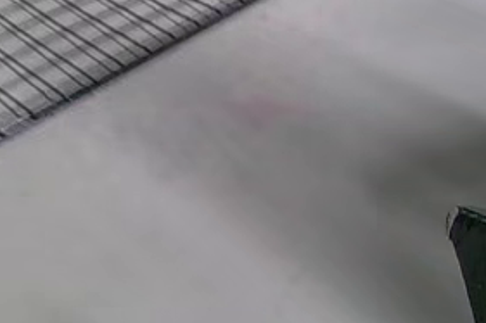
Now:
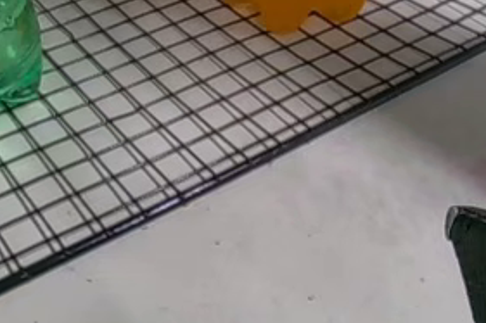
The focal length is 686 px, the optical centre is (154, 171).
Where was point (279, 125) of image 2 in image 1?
[64, 79]
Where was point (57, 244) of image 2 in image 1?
out of view
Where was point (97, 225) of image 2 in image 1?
out of view
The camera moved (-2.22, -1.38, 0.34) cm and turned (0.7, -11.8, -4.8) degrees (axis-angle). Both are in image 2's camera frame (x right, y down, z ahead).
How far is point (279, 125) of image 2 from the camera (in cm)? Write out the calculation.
Same point in image 1: (64, 79)
Lens distortion: small
Without the rotation = (64, 79) rotated by (-0.7, 11.8, 4.8) degrees = (213, 87)
Parallax in x = 213 − 279 = -66 px
Pixels from centre = 213 − 154 = 59 px
Depth = (focal length × move right − pixels from centre × move ahead) / parallax = (686 × (-2.22) − 59 × 0.34) / (-66) = (-1522.92 − 20.06) / (-66) = -1542.98 / (-66) = 23.4 cm
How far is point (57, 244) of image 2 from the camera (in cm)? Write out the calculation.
Same point in image 1: out of view, so can't triangulate
Depth by eye ≈ 19.9 cm
